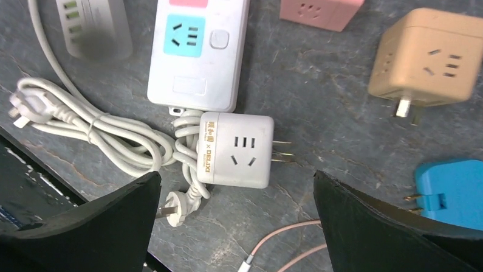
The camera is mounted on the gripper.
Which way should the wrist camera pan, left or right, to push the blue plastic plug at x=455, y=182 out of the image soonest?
left
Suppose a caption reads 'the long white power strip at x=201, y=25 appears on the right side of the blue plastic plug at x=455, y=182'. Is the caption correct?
no
